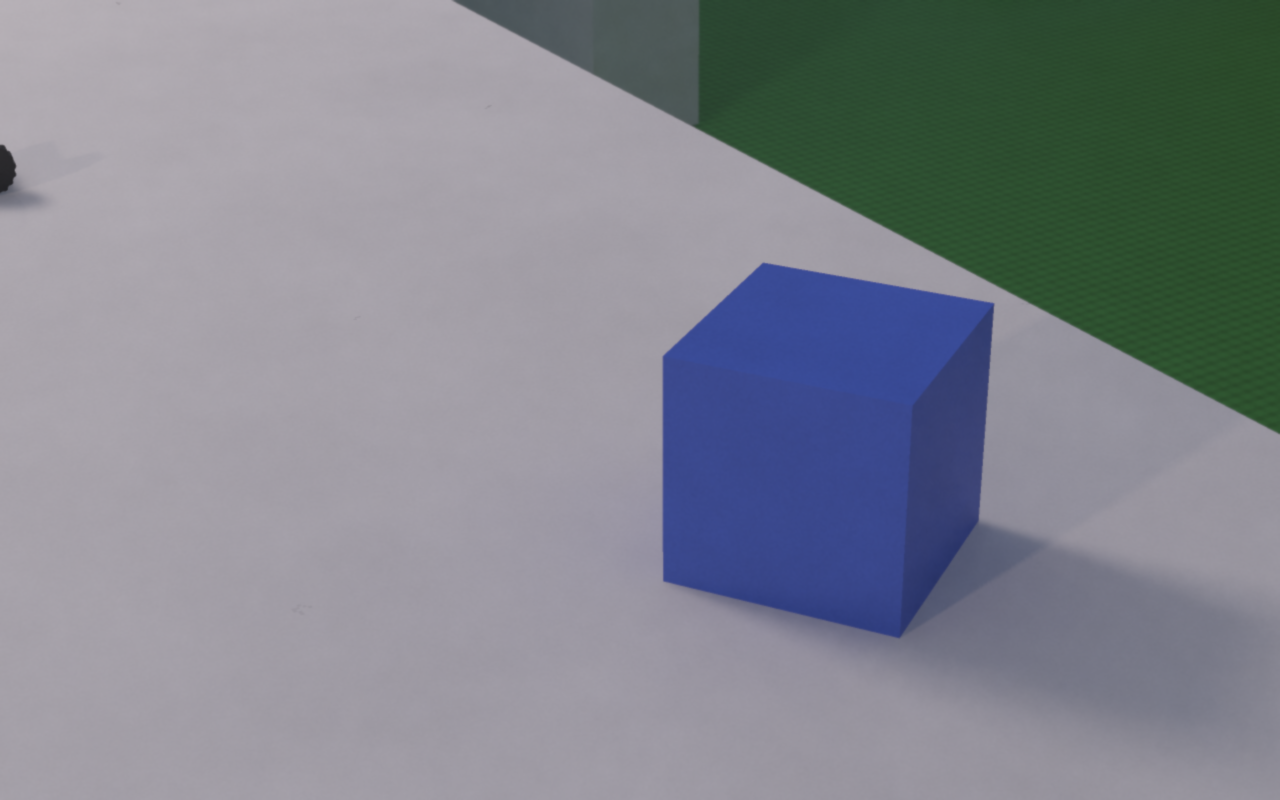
Prompt: The cube near (825, 445) is how far from the camera?
[A] 37.0 cm
[B] 66.1 cm
Response: [A] 37.0 cm

Prompt: Which one is closer up, the surface at (678, 498) or the surface at (1065, 242)?
[A] the surface at (1065, 242)
[B] the surface at (678, 498)
Response: [B] the surface at (678, 498)

Prompt: Is the surface at (955, 493) less than 50 cm out from the lens?
[A] No
[B] Yes
Response: [B] Yes

Prompt: Camera-wise, the surface at (520, 367) or the surface at (775, 274), which is closer?
[A] the surface at (775, 274)
[B] the surface at (520, 367)
Response: [A] the surface at (775, 274)

Prompt: Tell me the distance from the viewpoint to the surface at (810, 358).
[A] 37.6 cm
[B] 10.1 cm
[C] 72.5 cm
[D] 19.5 cm
Response: [A] 37.6 cm

Prompt: Say the depth of the surface at (751, 388).
[A] 37.2 cm
[B] 23.0 cm
[C] 60.2 cm
Response: [A] 37.2 cm

